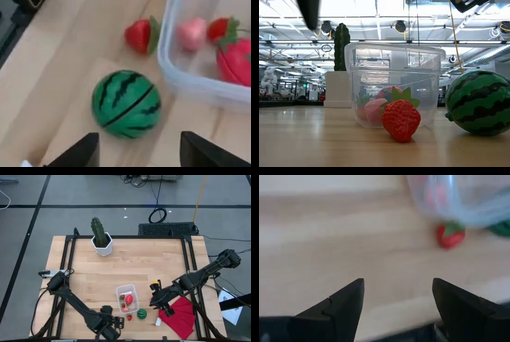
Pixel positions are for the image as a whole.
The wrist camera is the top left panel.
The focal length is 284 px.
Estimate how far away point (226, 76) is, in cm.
25.3
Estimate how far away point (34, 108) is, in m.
0.29
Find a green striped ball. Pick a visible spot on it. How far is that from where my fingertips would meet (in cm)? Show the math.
Where the fingertips would meet: pixel (139, 143), depth ≈ 10.9 cm
Green striped ball: pixel (126, 103), depth ≈ 22.6 cm
Forward = object depth − fingertip depth = 22.6 − 10.9 = 11.7 cm
Right of the fingertips ≈ 0.1 cm
Down from the fingertips ≈ -1.2 cm
Straight-line distance = √(forward² + right² + down²) = √(11.7² + 0.1² + (-1.2)²) = 11.8 cm
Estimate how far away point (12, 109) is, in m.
0.29
